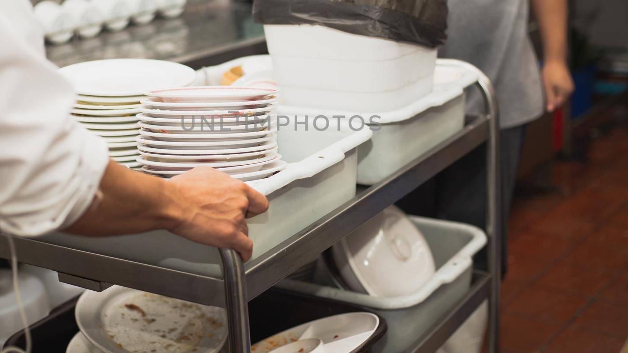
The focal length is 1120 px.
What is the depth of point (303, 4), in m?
1.66
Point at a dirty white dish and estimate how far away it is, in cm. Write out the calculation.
Location: (220, 168)
Edges: (142, 169), (281, 157)
Span in the image = sqrt((281 - 142)^2 + (169 - 157)^2) = 140 px
Real span: about 18.7 cm
Depth = focal length * real span / span in the image = 1120 * 18.7 / 140 = 149.6 cm
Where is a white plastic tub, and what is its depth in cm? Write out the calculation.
Location: (285, 194)
Edges: (38, 239), (369, 136)
Span in the image = sqrt((369 - 38)^2 + (239 - 136)^2) = 347 px
Real span: about 46.6 cm
Depth = focal length * real span / span in the image = 1120 * 46.6 / 347 = 150.4 cm
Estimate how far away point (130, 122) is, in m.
1.59
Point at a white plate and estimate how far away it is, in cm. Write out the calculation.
Location: (205, 151)
Edges: (141, 152), (276, 146)
Span in the image = sqrt((276 - 141)^2 + (152 - 146)^2) = 135 px
Real span: about 18.0 cm
Depth = focal length * real span / span in the image = 1120 * 18.0 / 135 = 149.3 cm
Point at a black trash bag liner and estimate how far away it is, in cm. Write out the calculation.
Location: (362, 7)
Edges: (255, 1), (447, 9)
Span in the image = sqrt((447 - 255)^2 + (9 - 1)^2) = 192 px
Real span: about 28.8 cm
Depth = focal length * real span / span in the image = 1120 * 28.8 / 192 = 168.0 cm
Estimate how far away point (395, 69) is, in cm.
167.6
